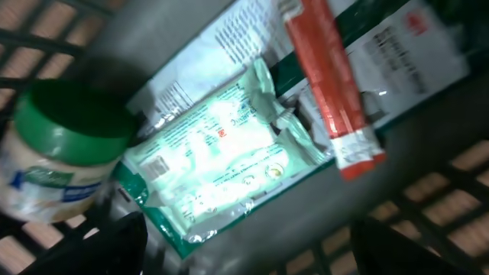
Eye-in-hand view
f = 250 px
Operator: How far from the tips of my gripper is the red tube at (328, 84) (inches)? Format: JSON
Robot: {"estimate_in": 4.3}
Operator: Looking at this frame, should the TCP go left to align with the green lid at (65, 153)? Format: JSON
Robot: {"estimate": true}
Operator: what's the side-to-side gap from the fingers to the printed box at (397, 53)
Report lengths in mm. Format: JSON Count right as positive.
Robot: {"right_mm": 99}
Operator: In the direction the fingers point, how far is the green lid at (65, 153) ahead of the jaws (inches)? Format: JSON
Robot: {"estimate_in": 2.2}
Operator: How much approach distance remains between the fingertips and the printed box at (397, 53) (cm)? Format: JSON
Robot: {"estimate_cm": 9.7}
